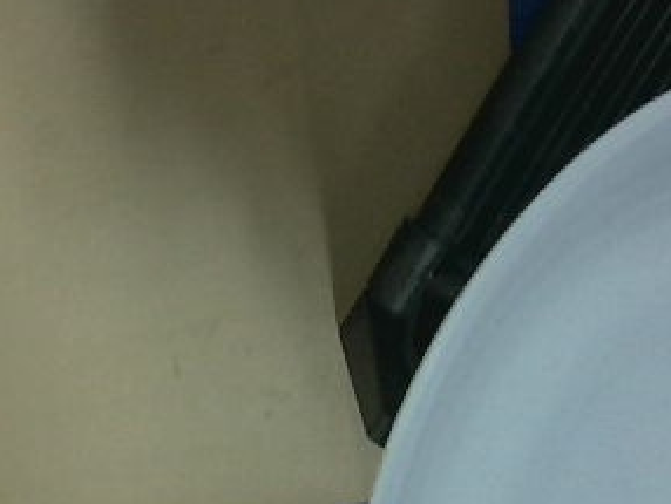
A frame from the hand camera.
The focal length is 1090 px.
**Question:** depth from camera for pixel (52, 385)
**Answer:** Approx. 31.4 centimeters

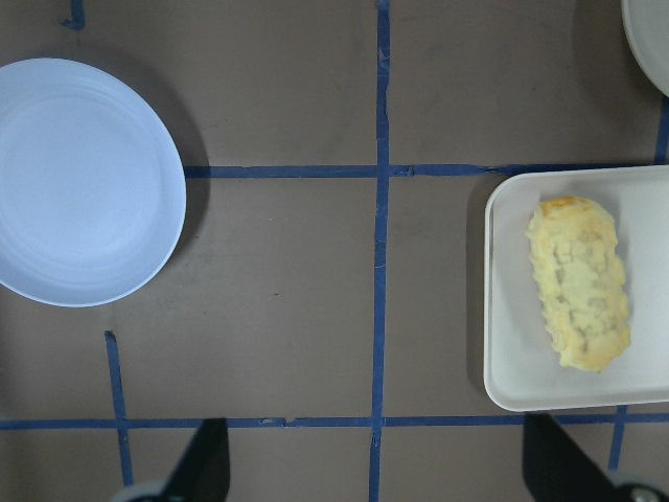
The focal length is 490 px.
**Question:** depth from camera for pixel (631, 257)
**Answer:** Approx. 43.3 centimeters

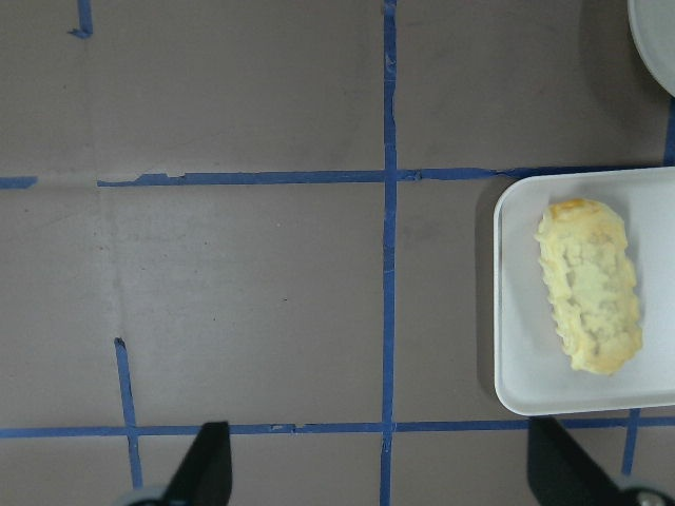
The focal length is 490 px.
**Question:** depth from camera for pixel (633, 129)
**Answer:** Approx. 41.0 centimeters

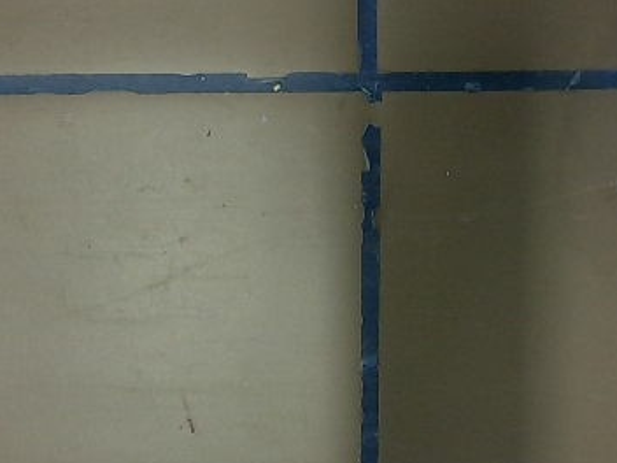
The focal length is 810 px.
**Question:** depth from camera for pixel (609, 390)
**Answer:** Approx. 46.4 centimeters

